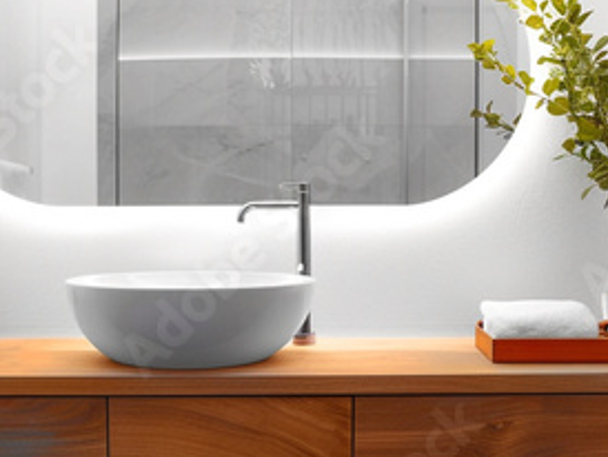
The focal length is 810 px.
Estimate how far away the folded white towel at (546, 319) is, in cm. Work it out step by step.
Endpoints: (481, 321), (598, 320)
True size ≈ 22.5 cm
Size in the image = √((598 − 481)² + (321 − 320)²) = 117 px
Distance from the camera = focal length × true size / size in the image = 810 × 22.5 / 117 = 155.8 cm
